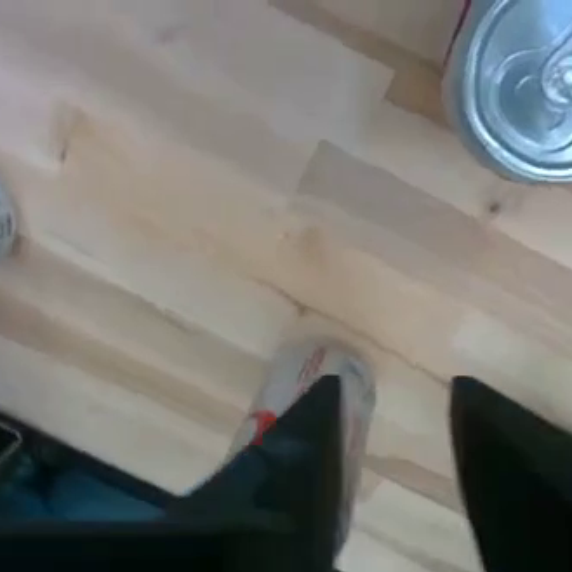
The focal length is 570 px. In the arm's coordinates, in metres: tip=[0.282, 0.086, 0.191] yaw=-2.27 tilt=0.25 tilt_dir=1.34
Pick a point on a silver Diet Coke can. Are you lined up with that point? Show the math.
Silver Diet Coke can: pixel (562, 66)
Where the gripper would land: (465, 170)
Error right in the image ≈ 0.025 m
Error up in the image ≈ 0.057 m
Image right, in the arm's axes = (cos(yaw), sin(yaw)) = (cos(-2.27), sin(-2.27)) = (-0.644, -0.765)
Image up, in the arm's axes = (-sin(yaw), cos(yaw)) = (0.765, -0.644)
Move = error right × image right + error up × image up = 0.025 × (-0.644, -0.765) + 0.057 × (0.765, -0.644) = (0.028, -0.056) m
Target = tip + move = (0.282, 0.086) + (0.028, -0.056) = (0.310, 0.030) m
Distance to move = √(0.028² + (-0.056)²) = 0.063 m
Lined up (within 0.02 m)? 0.063 ≥ 0.02, so no
